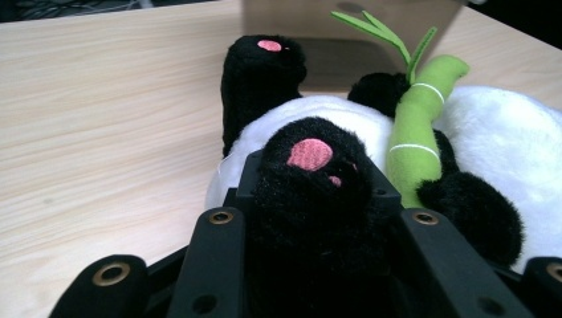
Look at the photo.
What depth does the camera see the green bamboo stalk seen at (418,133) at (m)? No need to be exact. 0.11m
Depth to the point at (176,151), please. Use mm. 245mm
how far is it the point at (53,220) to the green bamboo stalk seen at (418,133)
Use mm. 229mm
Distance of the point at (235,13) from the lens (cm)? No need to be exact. 43cm
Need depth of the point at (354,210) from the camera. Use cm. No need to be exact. 7cm
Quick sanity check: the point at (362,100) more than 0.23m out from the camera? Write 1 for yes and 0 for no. 0
